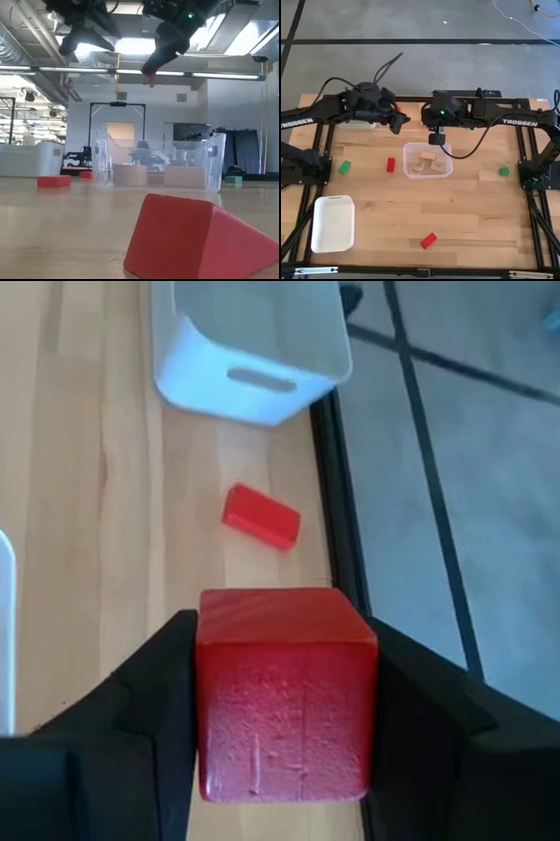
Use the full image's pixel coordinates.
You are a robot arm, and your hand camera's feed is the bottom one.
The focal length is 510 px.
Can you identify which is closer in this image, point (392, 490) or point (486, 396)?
point (392, 490)

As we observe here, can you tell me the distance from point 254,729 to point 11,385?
0.33m

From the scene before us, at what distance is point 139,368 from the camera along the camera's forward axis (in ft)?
1.26

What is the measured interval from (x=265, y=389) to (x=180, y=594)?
6.51 inches

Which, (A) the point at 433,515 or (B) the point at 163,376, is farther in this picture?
(A) the point at 433,515

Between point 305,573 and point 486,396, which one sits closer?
point 305,573

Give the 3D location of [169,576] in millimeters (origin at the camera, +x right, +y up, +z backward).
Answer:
(-78, -11, -350)

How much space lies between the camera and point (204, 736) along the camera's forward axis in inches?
3.45

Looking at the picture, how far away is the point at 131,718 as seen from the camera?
62mm

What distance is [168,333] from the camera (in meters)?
0.35

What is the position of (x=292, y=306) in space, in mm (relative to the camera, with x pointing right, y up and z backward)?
(11, 231, -461)

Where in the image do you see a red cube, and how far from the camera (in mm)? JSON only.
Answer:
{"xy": [280, 692], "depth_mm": 87}

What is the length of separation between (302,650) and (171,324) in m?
0.33

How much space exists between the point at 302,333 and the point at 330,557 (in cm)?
19.7

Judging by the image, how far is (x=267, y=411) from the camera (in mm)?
410

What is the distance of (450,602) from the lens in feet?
5.80

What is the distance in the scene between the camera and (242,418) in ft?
1.37

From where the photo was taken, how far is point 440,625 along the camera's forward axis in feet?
5.60
